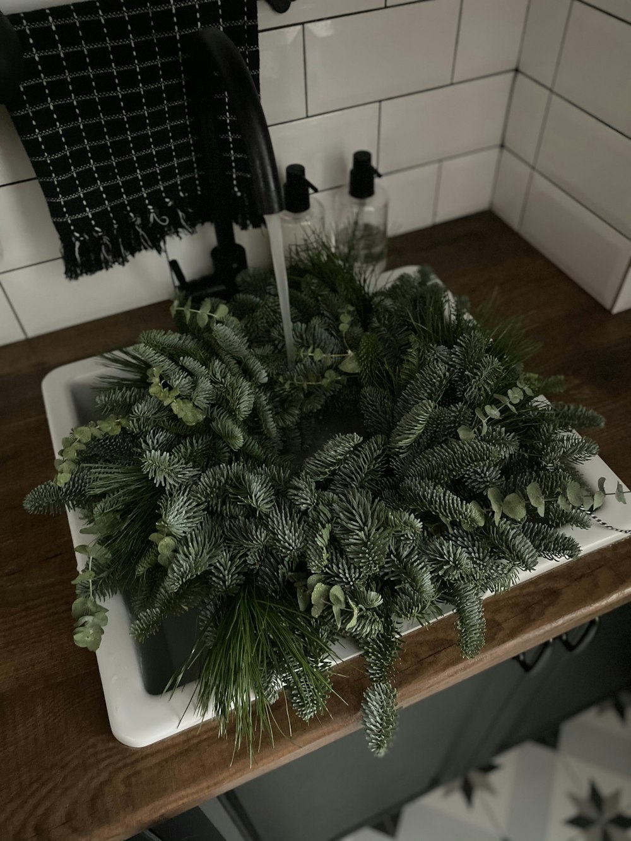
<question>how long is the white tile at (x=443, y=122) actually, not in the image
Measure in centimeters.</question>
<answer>20</answer>
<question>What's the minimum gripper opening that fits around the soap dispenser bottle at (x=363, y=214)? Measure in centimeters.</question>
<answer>7</answer>
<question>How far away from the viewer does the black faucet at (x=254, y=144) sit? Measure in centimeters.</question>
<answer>93</answer>
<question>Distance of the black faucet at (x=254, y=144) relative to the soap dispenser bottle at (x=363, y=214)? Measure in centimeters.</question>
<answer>41</answer>
